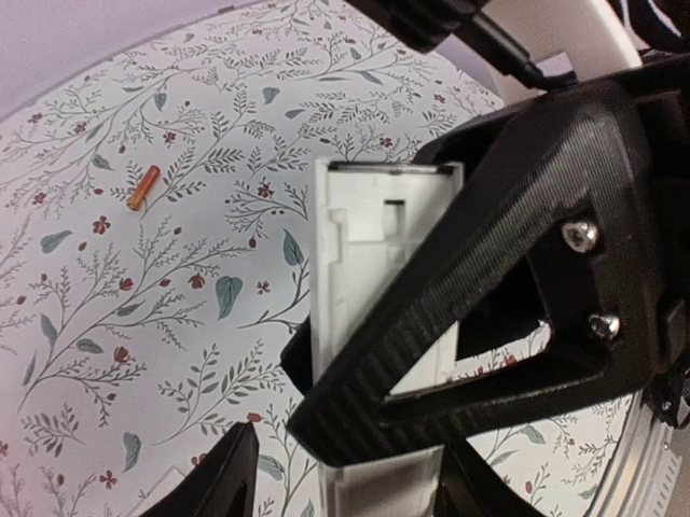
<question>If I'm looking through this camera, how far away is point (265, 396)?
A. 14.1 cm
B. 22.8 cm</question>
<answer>B</answer>
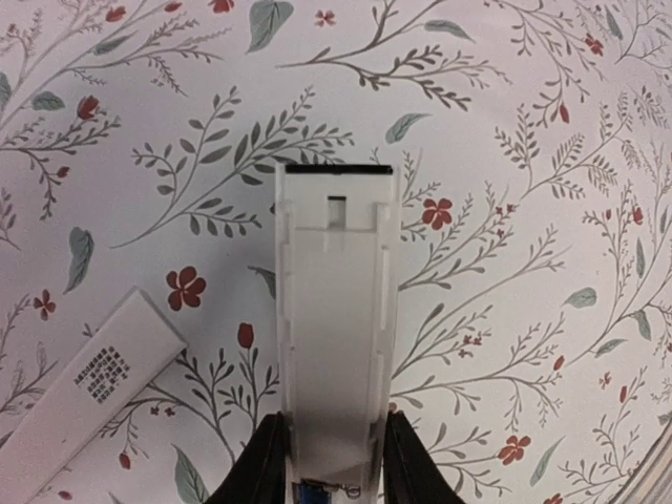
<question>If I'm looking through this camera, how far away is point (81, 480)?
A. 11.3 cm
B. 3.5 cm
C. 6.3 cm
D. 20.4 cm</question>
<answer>A</answer>
